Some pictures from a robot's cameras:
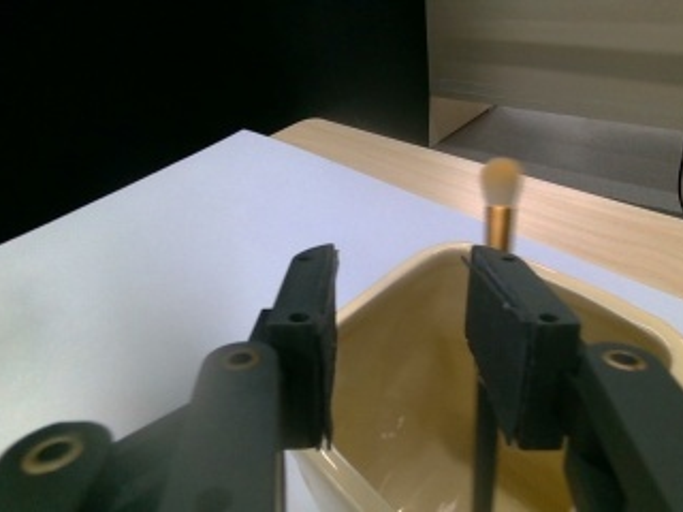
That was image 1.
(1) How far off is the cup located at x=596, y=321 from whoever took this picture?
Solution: The camera depth at the cup located at x=596, y=321 is 11.9 centimetres.
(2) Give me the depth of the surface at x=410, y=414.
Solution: The surface at x=410, y=414 is at a depth of 17.7 centimetres.
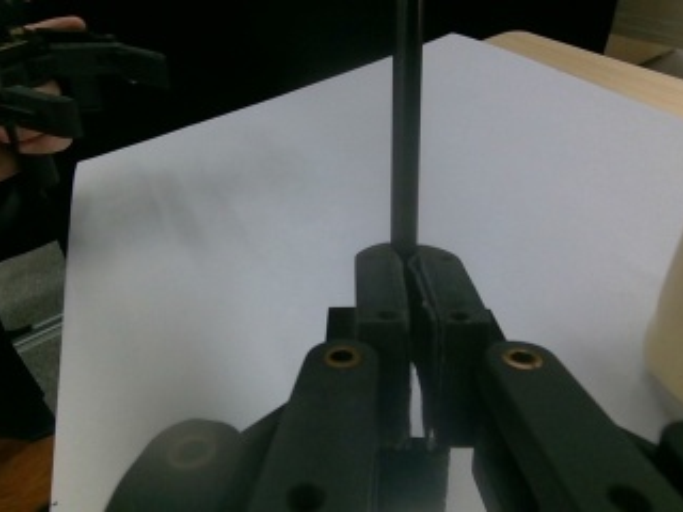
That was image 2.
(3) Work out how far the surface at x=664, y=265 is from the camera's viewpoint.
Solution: From the viewpoint of this photo, the surface at x=664, y=265 is 25.9 centimetres away.
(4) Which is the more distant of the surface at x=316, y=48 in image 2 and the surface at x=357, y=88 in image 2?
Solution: Of the two, the surface at x=316, y=48 in image 2 and the surface at x=357, y=88 in image 2, the farther is the surface at x=316, y=48 in image 2.
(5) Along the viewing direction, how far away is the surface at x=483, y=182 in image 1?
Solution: The estimated depth of the surface at x=483, y=182 in image 1 from the camera is 40.3 centimetres.
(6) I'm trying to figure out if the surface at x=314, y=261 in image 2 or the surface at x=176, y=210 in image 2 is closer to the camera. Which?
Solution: Of the surface at x=314, y=261 in image 2 and the surface at x=176, y=210 in image 2, the shallower in depth is the surface at x=314, y=261 in image 2.
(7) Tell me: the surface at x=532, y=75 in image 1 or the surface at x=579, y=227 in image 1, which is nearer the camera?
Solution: Between the surface at x=532, y=75 in image 1 and the surface at x=579, y=227 in image 1, the one that comes first in depth is the surface at x=579, y=227 in image 1.
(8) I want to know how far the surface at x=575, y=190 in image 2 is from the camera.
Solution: The distance from the camera to the surface at x=575, y=190 in image 2 is 32.4 centimetres.
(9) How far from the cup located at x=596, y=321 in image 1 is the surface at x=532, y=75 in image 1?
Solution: The Euclidean distance from the surface at x=532, y=75 in image 1 to the cup located at x=596, y=321 in image 1 measures 145.7 centimetres.
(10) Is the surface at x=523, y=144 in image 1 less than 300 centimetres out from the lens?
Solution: Yes
